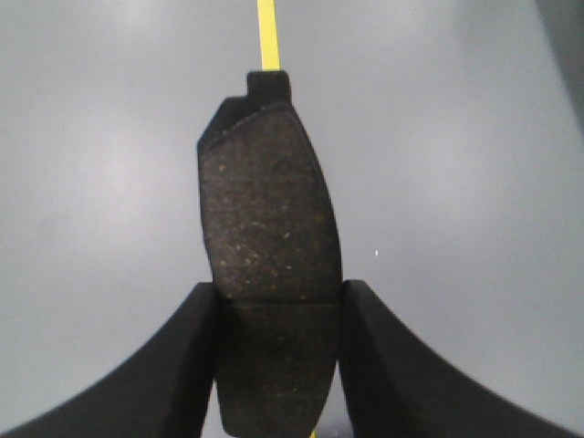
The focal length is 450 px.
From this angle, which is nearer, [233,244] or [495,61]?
[233,244]

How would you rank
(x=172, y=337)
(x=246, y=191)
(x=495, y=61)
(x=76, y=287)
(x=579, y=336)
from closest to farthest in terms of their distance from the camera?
(x=172, y=337), (x=246, y=191), (x=76, y=287), (x=579, y=336), (x=495, y=61)

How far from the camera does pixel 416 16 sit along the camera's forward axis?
152.5cm

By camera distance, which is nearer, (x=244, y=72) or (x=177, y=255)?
(x=177, y=255)

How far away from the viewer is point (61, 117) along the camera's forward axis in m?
1.207

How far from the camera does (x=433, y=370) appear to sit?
0.079 metres

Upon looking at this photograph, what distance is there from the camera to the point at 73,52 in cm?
129.0

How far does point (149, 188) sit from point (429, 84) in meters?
0.904

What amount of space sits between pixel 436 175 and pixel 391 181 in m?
0.139

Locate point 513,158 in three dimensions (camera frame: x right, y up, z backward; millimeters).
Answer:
(687, 116, -1347)

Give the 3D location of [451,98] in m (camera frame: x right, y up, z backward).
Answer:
(0.527, 0.308, -1.409)

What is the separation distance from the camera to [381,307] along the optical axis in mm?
105

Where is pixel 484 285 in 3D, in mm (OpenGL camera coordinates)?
(527, -228, -1180)

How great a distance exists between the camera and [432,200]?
1260mm

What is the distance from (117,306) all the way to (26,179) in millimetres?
398

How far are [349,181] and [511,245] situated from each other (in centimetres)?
47.0

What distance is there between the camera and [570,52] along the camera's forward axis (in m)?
1.544

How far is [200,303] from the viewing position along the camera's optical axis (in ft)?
0.358

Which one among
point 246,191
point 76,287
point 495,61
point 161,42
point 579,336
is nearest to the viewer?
point 246,191

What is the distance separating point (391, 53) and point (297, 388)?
146.1 cm

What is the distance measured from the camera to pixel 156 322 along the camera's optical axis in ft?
3.394

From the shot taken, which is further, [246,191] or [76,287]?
[76,287]
